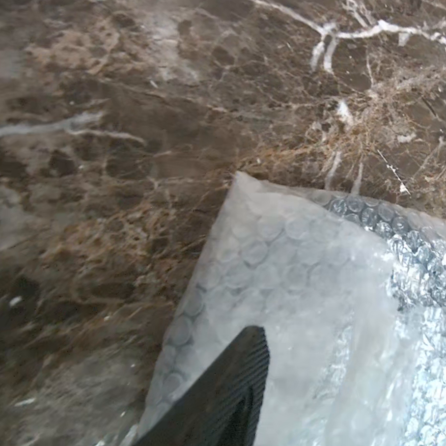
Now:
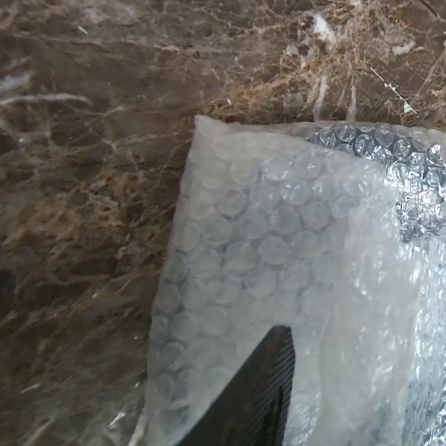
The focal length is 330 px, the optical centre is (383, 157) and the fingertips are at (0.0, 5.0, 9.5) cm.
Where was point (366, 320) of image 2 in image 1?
[350, 377]
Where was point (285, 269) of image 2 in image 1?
[285, 321]
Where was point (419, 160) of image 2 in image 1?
[412, 238]
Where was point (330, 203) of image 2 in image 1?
[336, 265]
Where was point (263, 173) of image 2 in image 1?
[285, 230]
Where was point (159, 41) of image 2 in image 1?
[212, 102]
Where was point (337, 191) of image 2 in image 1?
[344, 256]
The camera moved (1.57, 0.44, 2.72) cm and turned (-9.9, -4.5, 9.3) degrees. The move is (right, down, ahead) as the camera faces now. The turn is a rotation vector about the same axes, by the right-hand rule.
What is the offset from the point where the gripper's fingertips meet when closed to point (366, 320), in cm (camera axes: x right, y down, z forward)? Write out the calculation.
Same point in image 1: (350, 377)
Lens distortion: small
Without the rotation = (350, 377) rotated by (9.9, 4.5, -9.3) degrees = (406, 303)
Parallax in x = 406 − 366 = 40 px
Pixels from centre = 406 − 383 = 23 px
Depth = (focal length × move right − pixels from centre × move ahead) ÷ parallax = (330 × 1.57 − 23 × 2.72) ÷ 40 = (518.1 − 62.56) ÷ 40 = 455.54 ÷ 40 = 11.4 cm
Right of the camera ≈ -0.6 cm
Down from the camera ≈ 5.3 cm
Offset = (right, down, depth) − fingertips = (-0.6, 5.3, 11.4) − (0.0, 5.0, 9.5) = (-0.6, 0.3, 1.9) cm
Between the fingers? no
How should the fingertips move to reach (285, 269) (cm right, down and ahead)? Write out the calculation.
Same point in image 1: (285, 321)
Lens distortion: small
Without the rotation = (285, 321) rotated by (9.9, 4.5, -9.3) degrees = (339, 263)
Parallax in x = 339 − 285 = 54 px
Pixels from centre = 339 − 383 = -44 px
Depth = (focal length × move right − pixels from centre × move ahead) ÷ parallax = (330 × 1.57 − (-44) × 2.72) ÷ 54 = (518.1 − (-119.68)) ÷ 54 = 637.78 ÷ 54 = 11.8 cm
Right of the camera ≈ -3.5 cm
Down from the camera ≈ 3.8 cm
Offset = (right, down, depth) − fingertips = (-3.5, 3.8, 11.8) − (0.0, 5.0, 9.5) = (-3.5, -1.2, 2.3) cm
Between the fingers? no
